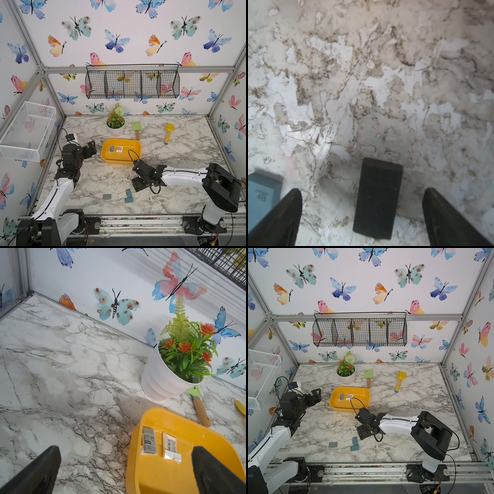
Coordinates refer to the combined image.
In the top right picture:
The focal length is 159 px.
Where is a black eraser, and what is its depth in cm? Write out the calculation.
Location: (378, 194)
Opposite edges: (370, 237), (383, 161)
Apparent size = √((383 - 370)² + (237 - 161)²) = 77 px
Actual size ≈ 4.6 cm
Distance from the camera = focal length × actual size / apparent size = 159 × 4.6 / 77 = 9.5 cm
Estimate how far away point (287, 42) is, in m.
0.11
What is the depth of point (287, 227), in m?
0.08
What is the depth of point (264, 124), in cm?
11.5
